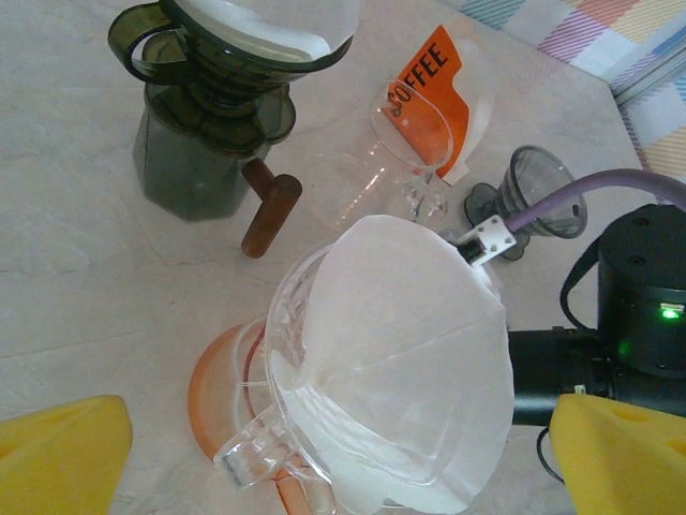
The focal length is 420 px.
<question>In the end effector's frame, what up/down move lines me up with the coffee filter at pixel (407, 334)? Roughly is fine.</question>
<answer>2 centimetres down</answer>
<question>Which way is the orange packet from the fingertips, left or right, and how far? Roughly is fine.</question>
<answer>9 centimetres to the right</answer>
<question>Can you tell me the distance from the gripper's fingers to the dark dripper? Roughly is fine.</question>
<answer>about 18 centimetres</answer>
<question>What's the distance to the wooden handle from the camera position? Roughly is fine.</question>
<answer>about 28 centimetres</answer>
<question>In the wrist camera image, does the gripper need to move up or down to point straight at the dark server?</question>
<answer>up</answer>
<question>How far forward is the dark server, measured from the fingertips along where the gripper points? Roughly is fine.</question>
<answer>about 20 centimetres</answer>
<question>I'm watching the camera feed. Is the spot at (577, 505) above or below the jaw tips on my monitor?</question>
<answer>below</answer>
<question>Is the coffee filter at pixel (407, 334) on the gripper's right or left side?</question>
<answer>right</answer>
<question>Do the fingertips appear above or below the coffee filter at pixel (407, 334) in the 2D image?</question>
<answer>below</answer>
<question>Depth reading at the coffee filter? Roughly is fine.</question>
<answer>about 16 centimetres</answer>
